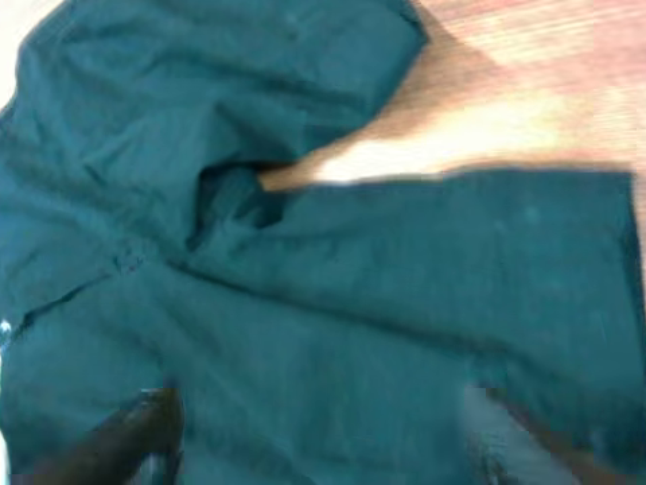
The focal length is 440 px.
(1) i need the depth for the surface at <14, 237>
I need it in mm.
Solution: 371 millimetres.
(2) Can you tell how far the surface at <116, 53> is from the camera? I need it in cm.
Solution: 33.6 centimetres.
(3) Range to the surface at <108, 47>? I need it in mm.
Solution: 340 millimetres.
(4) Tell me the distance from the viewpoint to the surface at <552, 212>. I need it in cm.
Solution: 20.7 centimetres.
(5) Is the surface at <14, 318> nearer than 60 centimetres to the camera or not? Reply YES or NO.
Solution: YES.
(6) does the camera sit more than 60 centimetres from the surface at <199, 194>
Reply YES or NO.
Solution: NO.
